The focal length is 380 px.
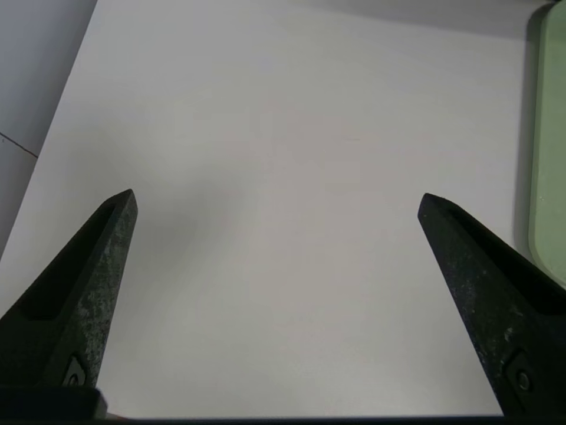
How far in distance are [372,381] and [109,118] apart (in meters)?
0.316

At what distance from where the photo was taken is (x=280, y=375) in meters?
0.290

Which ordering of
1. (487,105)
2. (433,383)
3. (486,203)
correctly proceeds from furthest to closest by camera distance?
(487,105) > (486,203) > (433,383)

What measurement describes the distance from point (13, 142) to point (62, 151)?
5.0 cm

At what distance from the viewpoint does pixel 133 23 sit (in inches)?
14.34

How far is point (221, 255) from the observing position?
1.020 feet

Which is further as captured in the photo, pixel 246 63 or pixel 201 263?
pixel 246 63

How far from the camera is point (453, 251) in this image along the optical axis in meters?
0.109

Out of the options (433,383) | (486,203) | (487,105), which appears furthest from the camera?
(487,105)

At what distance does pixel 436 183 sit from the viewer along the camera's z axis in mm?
333

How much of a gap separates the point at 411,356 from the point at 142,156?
275 mm

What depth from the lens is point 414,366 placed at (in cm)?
29.6

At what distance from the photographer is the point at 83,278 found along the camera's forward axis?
0.260ft

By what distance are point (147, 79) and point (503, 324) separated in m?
0.349

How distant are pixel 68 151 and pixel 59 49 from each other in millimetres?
114

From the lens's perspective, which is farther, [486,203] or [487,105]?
[487,105]

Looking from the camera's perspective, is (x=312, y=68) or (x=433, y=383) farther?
(x=312, y=68)

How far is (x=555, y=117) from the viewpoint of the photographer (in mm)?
350

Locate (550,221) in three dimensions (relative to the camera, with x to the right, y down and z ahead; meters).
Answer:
(0.216, 0.007, 0.327)

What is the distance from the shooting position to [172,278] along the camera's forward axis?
30.5 centimetres

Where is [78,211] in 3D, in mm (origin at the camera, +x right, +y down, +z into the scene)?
(-178, -1, 315)

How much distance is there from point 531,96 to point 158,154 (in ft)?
1.104

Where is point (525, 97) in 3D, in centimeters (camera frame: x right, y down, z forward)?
(21.5, -10.3, 35.7)
